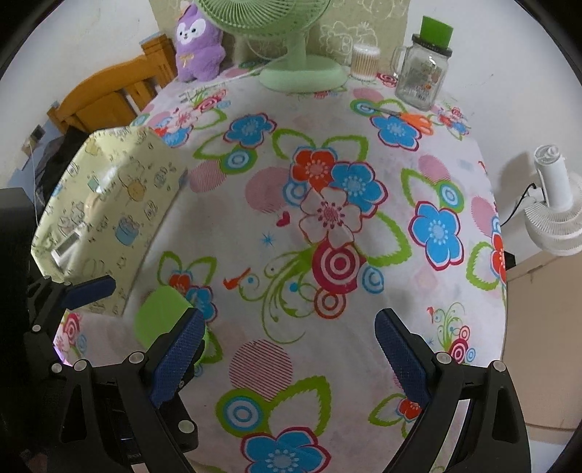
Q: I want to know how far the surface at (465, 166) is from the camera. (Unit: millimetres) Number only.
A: 252
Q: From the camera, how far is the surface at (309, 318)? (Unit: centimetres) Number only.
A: 19.8
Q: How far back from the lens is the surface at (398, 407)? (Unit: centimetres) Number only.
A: 15.8
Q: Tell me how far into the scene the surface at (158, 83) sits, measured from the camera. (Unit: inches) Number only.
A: 18.9
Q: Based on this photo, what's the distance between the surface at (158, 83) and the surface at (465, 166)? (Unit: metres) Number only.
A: 0.840
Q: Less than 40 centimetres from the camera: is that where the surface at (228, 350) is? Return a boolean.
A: True
